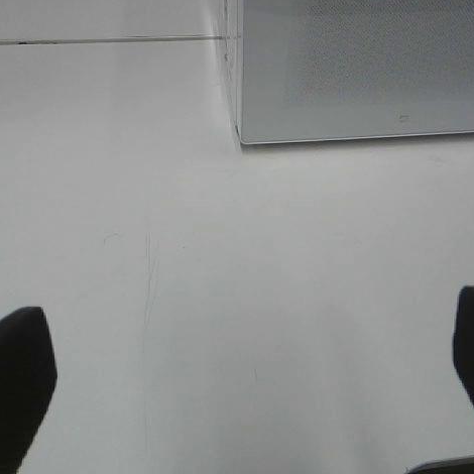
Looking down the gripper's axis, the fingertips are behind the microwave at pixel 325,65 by 39.1 centimetres.
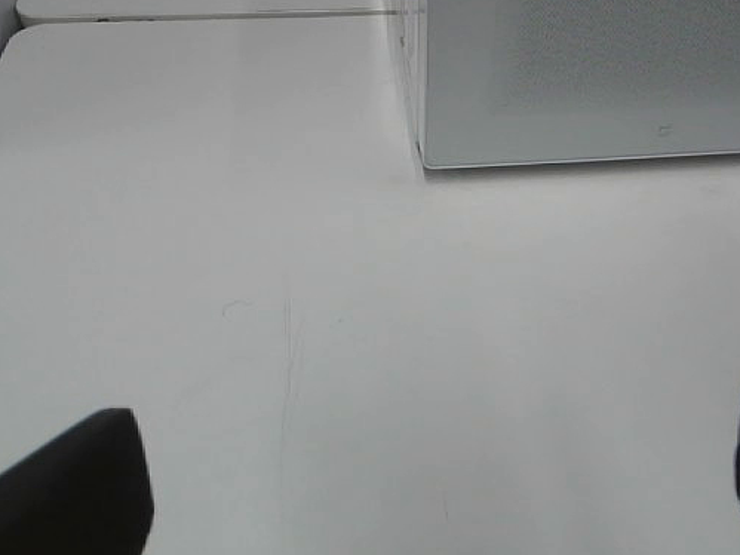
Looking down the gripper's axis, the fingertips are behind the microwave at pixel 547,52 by 39.1 centimetres.
